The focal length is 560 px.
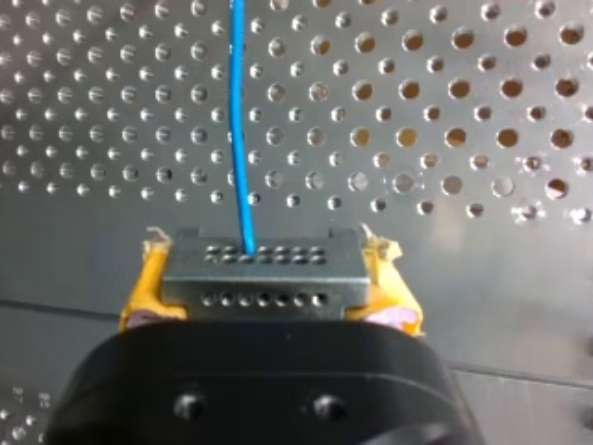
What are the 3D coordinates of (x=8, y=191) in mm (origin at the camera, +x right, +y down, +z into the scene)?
(-170, -18, 322)

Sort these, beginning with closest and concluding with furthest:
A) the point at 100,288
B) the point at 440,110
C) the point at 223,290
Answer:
1. the point at 223,290
2. the point at 440,110
3. the point at 100,288

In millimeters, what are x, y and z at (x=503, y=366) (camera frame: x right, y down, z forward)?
(93, 65, 256)

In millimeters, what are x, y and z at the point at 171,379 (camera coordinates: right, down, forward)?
(-17, 22, 76)

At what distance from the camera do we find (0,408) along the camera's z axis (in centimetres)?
33.2

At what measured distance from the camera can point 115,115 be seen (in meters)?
0.299

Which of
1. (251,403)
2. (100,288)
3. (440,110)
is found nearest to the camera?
(251,403)

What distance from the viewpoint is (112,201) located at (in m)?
0.303

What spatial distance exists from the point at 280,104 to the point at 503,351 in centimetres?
15.2

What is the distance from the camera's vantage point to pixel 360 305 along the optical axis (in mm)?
115

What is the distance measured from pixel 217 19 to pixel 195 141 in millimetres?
60

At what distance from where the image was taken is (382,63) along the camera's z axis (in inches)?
9.96

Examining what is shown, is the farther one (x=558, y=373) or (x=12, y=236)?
(x=12, y=236)

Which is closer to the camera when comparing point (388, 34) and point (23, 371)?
point (388, 34)

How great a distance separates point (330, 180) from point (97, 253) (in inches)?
5.54

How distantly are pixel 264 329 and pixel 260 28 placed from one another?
20.8 cm

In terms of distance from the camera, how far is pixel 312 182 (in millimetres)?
271

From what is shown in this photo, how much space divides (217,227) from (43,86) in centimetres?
12.9

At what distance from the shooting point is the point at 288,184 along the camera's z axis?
272 mm

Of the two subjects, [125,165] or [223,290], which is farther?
[125,165]

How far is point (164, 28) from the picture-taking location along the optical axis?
0.922 ft

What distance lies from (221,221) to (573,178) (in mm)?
160

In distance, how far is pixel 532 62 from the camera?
238mm
